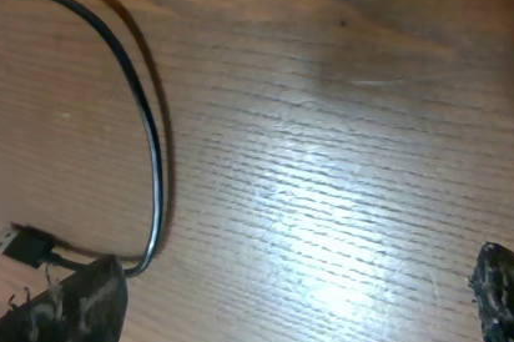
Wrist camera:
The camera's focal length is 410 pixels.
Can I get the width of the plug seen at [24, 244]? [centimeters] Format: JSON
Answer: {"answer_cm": 1.9}
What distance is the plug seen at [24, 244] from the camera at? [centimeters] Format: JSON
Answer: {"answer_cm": 21.6}
